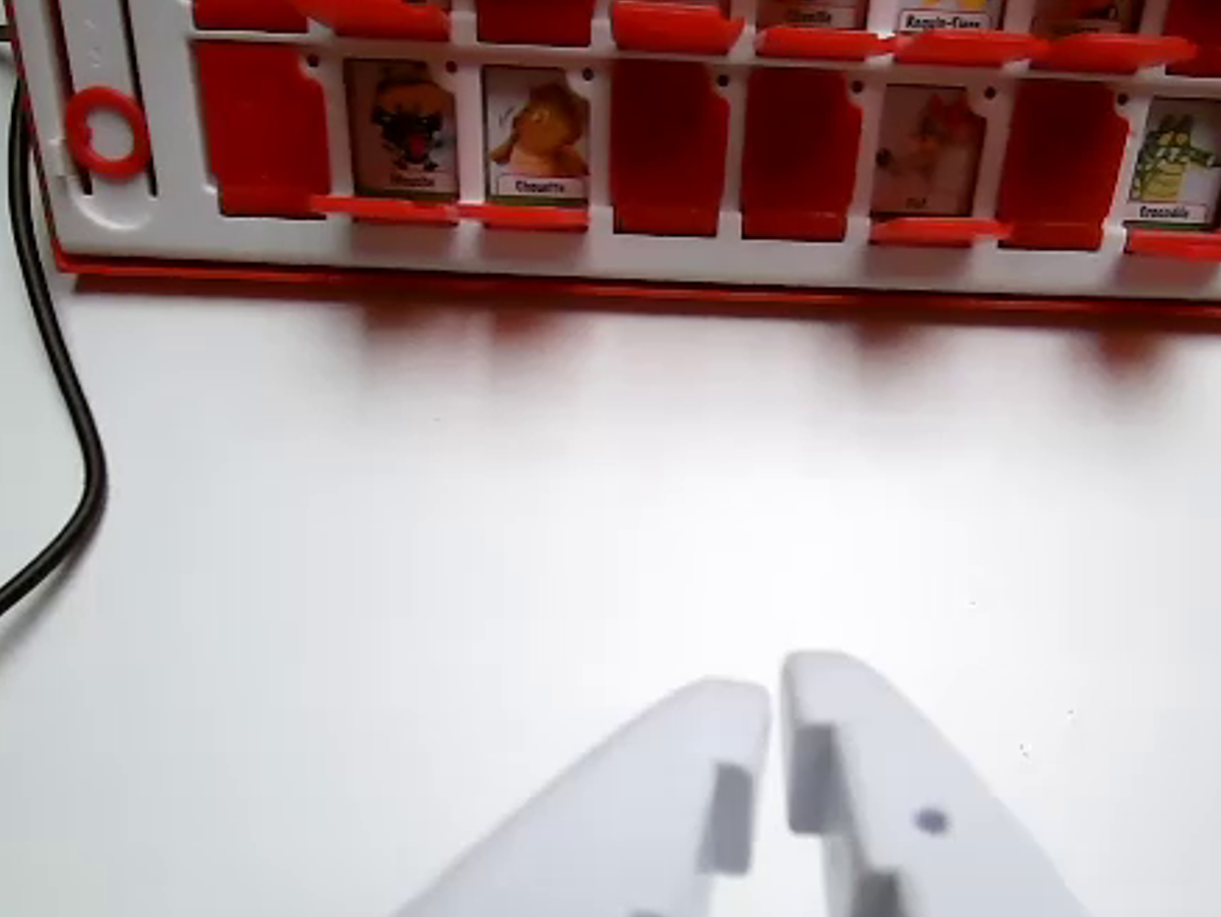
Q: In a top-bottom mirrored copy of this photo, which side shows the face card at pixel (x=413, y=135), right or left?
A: Left
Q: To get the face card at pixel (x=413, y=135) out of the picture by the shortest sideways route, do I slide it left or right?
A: Left
